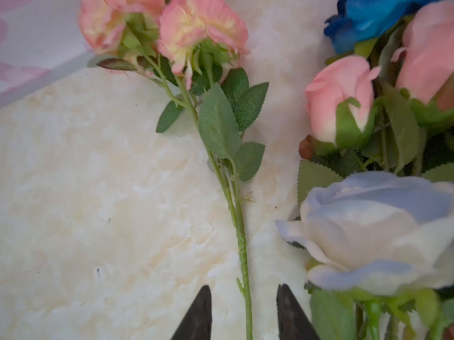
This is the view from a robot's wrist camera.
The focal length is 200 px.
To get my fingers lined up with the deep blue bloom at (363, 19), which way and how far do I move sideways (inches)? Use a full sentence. The left/right displacement of the deep blue bloom at (363, 19) relative to the tool tip is 3.3 in to the right.
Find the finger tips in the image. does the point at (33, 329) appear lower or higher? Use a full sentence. In the image, the point at (33, 329) appears lower than the finger tips.
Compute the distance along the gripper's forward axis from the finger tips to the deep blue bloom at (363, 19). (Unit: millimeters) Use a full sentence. The along-axis distance from the fingertips to the deep blue bloom at (363, 19) works out to 106 mm.
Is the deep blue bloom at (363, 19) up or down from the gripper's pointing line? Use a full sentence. In the gripper's own frame, pointing straight at the deep blue bloom at (363, 19) requires the gripper to move up.
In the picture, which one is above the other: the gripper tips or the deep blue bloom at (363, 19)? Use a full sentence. In the picture, the deep blue bloom at (363, 19) is above the gripper tips.
